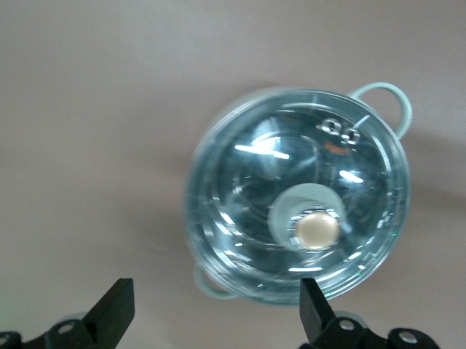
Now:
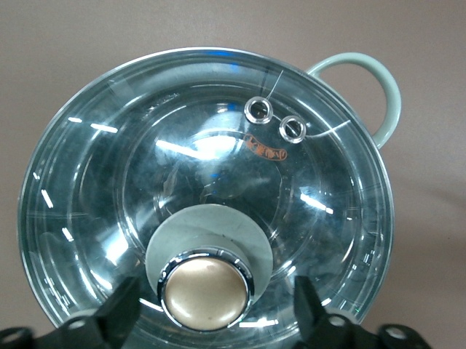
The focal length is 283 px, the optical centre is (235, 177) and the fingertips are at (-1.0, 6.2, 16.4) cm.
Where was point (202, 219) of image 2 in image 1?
[304, 192]
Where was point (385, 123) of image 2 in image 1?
[402, 124]
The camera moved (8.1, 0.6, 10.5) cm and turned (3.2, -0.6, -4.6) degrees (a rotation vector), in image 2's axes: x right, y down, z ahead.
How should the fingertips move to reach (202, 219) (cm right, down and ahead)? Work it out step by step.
Match in image 1: (304, 192)
Lens distortion: small
With the camera's turn undone = (304, 192) rotated by (-3.2, 0.6, 4.6) degrees = (305, 214)
Shift in x = 305 - 202 = 103 px
Pixels from centre = 305 - 235 = 70 px
Depth = (focal length × move right - pixels from centre × move ahead) / shift = (283 × 8.1 - 70 × 10.5) / 103 = (2292.3 - 735) / 103 = 1557.3 / 103 = 15.1 cm
Right of the camera = (x - centre x) × depth / focal length = (202 - 235) × 15.1 / 283 = -1.8 cm
Down from the camera = (y - centre y) × depth / focal length = (219 - 177) × 15.1 / 283 = 2.2 cm
From the fingertips = (right, down, depth) - fingertips = (-1.8, 2.2, 15.1) - (-1.0, 6.2, 16.4) = (-0.8, -4.0, -1.3) cm
Would closing now pinch that exact spot? no
